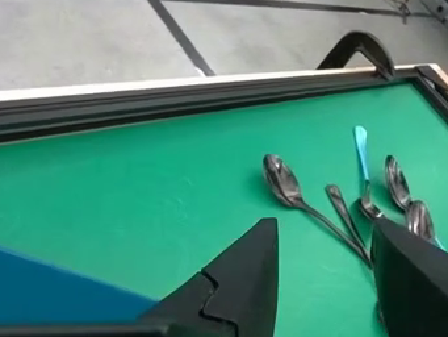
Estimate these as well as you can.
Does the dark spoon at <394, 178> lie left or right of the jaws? Right
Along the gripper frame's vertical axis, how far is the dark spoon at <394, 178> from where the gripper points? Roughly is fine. Down: 0.12 meters
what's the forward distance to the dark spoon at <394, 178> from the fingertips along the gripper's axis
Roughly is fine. Around 0.35 meters
